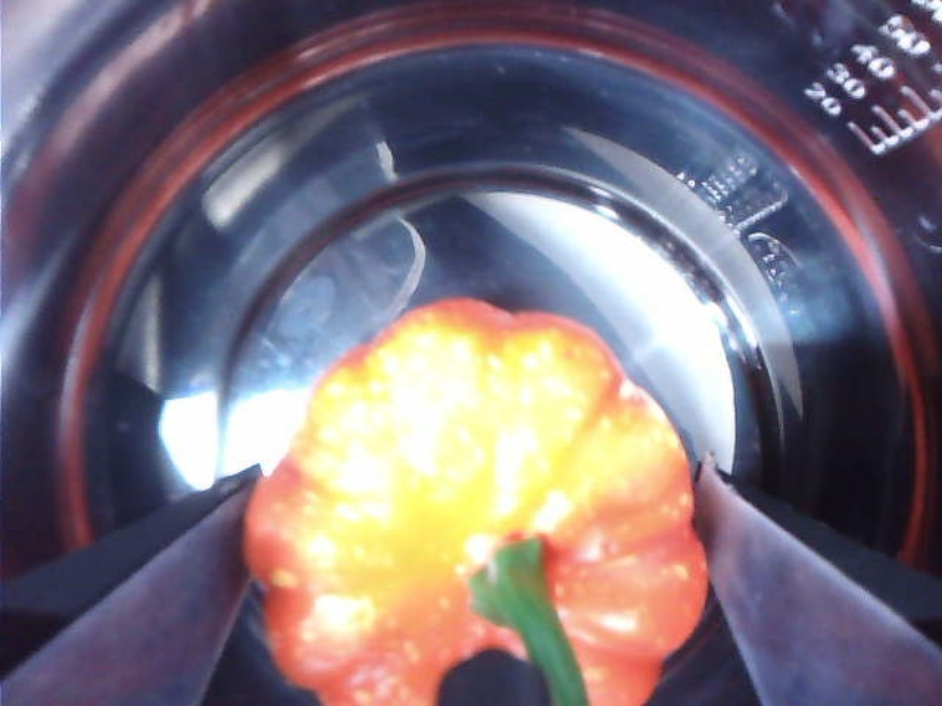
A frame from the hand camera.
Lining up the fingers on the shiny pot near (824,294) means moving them 3.1 inches right and 1.2 inches up.
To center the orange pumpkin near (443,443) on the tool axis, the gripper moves 0.2 inches left and 1.0 inches up.
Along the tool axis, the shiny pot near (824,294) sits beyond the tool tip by 1.2 inches.
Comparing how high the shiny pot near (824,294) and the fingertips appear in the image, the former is higher.
